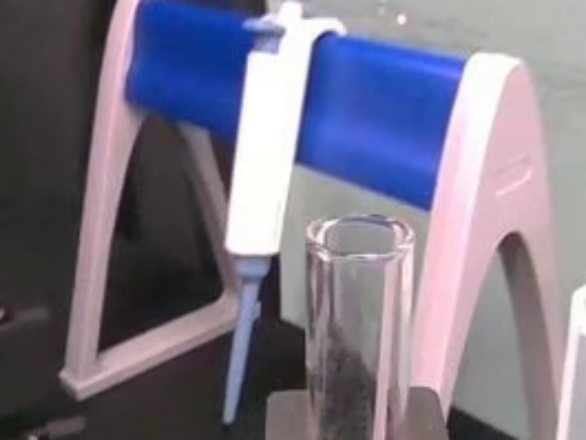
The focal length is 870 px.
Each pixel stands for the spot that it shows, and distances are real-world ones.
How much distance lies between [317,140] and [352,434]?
301 millimetres

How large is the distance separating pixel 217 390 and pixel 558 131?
40.6 cm

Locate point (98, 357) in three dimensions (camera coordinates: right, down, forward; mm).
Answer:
(-142, 99, 644)

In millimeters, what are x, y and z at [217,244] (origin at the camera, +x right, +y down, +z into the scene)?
(-59, 18, 693)

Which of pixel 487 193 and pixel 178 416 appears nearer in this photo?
pixel 487 193

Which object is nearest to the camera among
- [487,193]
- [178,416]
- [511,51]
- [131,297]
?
[487,193]

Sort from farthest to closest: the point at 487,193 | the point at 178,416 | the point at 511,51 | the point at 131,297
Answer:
the point at 511,51 → the point at 131,297 → the point at 178,416 → the point at 487,193

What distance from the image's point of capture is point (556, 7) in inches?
29.93

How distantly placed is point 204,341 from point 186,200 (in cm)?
41.7

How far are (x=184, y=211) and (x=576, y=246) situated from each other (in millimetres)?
478

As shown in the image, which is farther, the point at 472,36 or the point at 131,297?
the point at 472,36

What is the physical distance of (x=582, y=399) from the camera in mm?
380

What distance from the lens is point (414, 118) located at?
0.396 metres

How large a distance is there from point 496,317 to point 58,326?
485mm

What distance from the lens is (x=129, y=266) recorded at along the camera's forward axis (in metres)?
0.801

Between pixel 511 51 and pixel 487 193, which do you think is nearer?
pixel 487 193

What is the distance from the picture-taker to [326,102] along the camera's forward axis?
0.434m

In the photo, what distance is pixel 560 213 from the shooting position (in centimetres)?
84.8

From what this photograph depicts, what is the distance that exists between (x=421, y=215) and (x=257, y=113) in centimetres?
59.9

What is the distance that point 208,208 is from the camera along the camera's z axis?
2.203 ft

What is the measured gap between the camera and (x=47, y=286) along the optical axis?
0.759 m

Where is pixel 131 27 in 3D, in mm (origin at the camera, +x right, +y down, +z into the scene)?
(-104, -125, 554)

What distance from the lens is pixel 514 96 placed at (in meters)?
0.367
